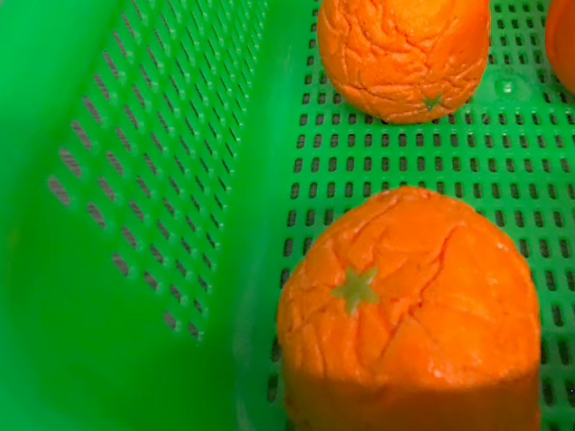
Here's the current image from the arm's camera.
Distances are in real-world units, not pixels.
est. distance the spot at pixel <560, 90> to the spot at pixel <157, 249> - 0.170 meters
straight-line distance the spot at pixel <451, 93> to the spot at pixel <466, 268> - 0.100 meters
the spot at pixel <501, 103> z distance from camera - 0.228 meters
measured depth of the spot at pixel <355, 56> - 0.195 meters
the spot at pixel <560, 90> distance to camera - 0.230 meters
